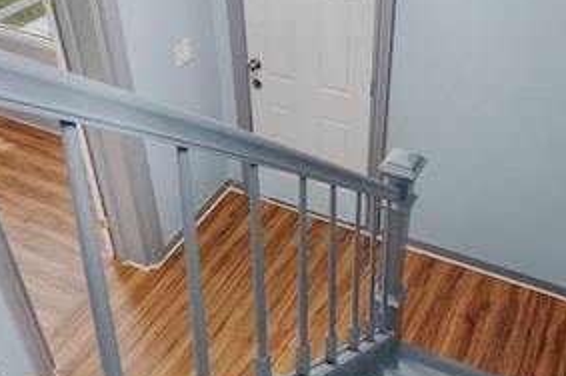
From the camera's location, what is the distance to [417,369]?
109 inches

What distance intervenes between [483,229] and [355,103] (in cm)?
87

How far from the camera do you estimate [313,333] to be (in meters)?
3.04

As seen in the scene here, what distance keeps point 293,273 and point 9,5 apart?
2.45 meters

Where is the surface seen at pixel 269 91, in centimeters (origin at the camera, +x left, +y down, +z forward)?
(7, -50, 346)

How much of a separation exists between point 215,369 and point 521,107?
1.71 metres

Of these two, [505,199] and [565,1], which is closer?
[565,1]

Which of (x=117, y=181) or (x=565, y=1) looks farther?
(x=117, y=181)

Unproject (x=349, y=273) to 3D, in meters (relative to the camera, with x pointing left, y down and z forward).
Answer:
(-0.33, 0.42, 3.36)

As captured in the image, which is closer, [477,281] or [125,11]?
[125,11]

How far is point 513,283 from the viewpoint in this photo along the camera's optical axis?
332 centimetres

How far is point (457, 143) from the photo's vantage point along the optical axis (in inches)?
120

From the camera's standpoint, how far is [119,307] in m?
3.16

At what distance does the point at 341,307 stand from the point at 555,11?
5.27ft

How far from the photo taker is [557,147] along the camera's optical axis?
281 centimetres

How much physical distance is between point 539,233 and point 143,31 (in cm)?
200

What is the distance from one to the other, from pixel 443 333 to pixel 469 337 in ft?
0.39

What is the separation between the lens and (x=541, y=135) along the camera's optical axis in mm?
2819

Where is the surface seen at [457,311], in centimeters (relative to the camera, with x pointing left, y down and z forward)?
(-84, 58, 321)

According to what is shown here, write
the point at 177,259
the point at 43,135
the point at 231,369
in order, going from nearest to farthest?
1. the point at 231,369
2. the point at 177,259
3. the point at 43,135

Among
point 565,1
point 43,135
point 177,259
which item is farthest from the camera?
point 43,135

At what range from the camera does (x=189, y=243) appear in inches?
46.5

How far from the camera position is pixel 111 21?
260 cm
